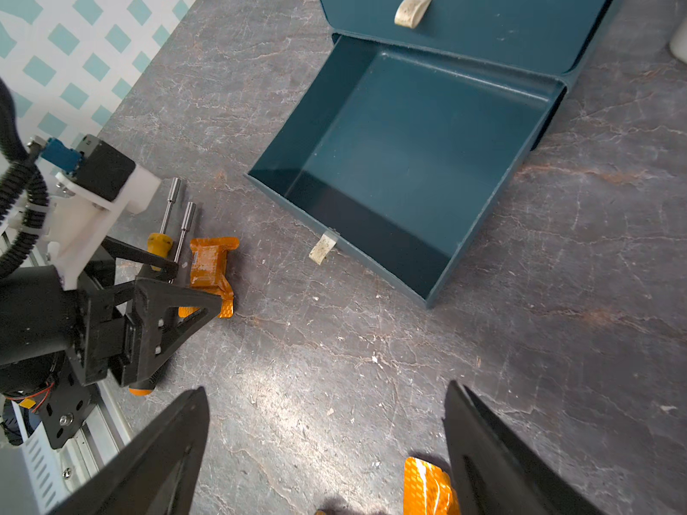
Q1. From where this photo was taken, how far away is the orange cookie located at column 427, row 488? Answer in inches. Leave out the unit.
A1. 8.0

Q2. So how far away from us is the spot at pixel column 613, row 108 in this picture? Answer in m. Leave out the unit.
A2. 0.245

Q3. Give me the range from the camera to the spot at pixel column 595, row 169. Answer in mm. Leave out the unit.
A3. 238

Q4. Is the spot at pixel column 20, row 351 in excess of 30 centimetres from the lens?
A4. nope

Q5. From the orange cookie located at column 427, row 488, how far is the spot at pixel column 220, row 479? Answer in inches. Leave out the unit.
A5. 6.9

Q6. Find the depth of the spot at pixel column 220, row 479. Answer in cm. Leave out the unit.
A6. 25.1

